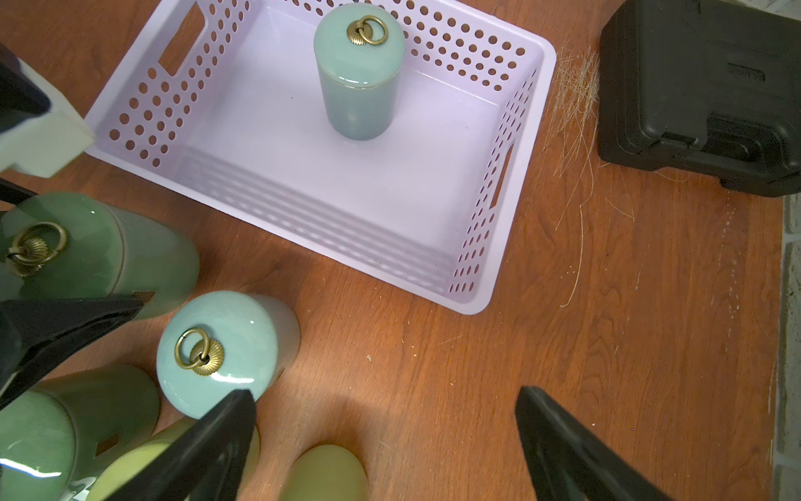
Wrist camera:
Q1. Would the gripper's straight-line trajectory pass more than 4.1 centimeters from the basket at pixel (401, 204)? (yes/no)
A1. No.

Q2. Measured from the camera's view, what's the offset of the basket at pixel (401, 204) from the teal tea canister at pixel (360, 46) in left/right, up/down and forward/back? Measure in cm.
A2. 3.8 right, then 11.1 down, then 7.5 forward

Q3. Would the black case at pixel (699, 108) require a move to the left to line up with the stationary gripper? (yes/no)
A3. Yes.

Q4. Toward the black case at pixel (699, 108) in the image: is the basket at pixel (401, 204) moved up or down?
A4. up

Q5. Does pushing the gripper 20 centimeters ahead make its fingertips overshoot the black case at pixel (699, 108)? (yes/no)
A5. No.

